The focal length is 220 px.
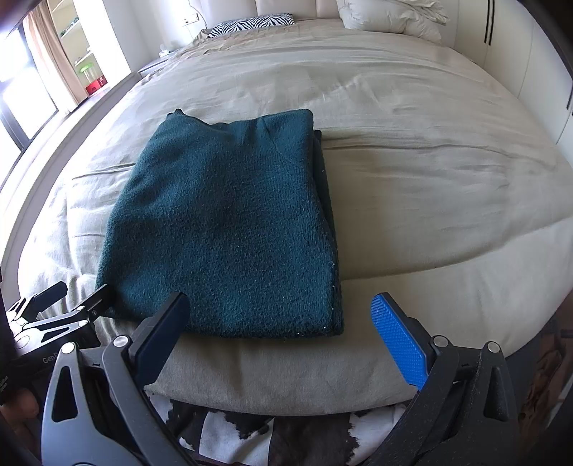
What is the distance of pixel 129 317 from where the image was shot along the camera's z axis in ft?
0.435

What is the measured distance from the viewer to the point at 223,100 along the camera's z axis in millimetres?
346

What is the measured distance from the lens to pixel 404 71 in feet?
1.297

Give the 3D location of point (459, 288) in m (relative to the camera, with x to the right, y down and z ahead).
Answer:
(0.171, 0.054, 0.158)

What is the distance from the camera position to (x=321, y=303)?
12.7 centimetres

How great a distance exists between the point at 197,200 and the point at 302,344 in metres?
0.139

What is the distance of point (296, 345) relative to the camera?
15.3cm

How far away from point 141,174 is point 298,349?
0.218 m

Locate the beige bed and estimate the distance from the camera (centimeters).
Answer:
(429,186), 22.5 centimeters

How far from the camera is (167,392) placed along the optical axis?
13.4 cm

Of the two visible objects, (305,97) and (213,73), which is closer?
(305,97)

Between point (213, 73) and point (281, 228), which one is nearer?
point (281, 228)

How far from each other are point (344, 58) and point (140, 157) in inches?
22.04

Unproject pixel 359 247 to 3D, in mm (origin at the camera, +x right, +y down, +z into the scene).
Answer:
(69, 13, 193)

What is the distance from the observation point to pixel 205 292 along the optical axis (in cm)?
13.7

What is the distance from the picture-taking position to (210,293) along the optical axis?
13.7 cm

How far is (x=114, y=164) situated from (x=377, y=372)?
45.6cm

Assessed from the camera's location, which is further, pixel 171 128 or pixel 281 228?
pixel 171 128

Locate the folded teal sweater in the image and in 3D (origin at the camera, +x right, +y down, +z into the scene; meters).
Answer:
(229, 229), at (-0.039, -0.002, 0.157)
